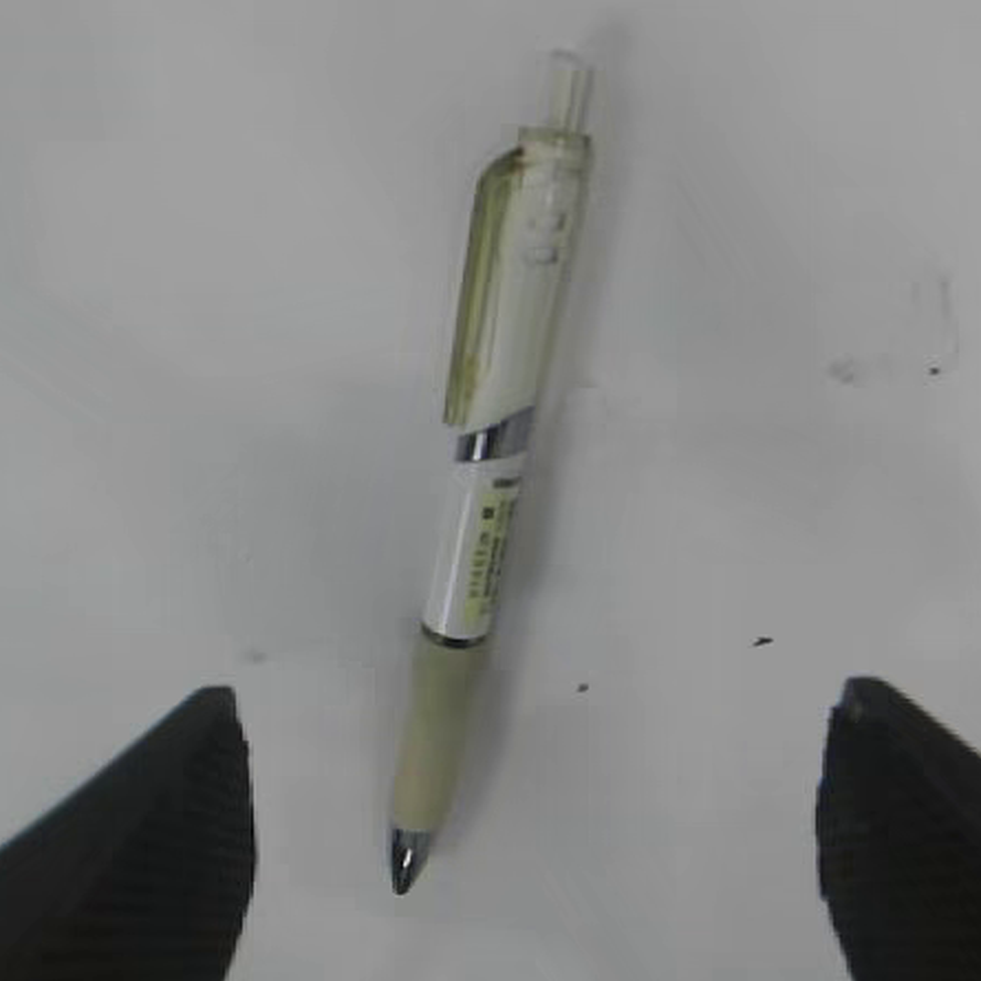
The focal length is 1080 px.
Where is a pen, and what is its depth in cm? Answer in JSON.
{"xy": [532, 186], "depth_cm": 16.2}
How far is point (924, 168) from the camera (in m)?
0.169
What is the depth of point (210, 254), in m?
0.176
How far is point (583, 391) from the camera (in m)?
0.181
